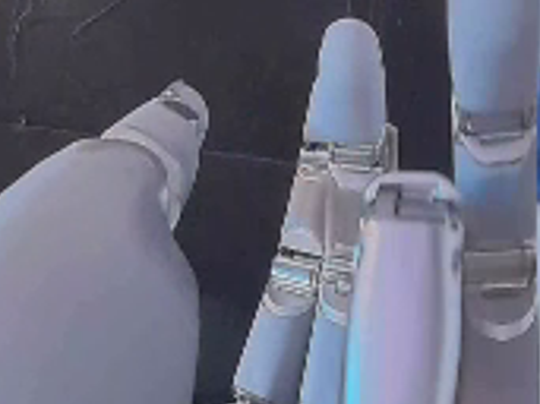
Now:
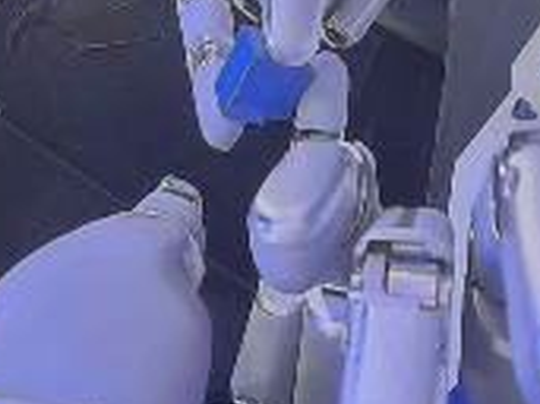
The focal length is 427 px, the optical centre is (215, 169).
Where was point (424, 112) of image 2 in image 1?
out of view
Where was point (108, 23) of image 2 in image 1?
out of view
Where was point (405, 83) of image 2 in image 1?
out of view
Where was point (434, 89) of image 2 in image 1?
out of view
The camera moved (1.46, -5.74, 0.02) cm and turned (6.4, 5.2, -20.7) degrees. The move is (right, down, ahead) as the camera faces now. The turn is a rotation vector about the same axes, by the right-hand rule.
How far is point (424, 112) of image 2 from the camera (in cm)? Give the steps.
Same point in image 1: out of view, so can't triangulate
Depth by eye ≈ 100.9 cm
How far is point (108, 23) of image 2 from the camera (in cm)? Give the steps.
Same point in image 1: out of view, so can't triangulate
Depth by eye ≈ 109.7 cm
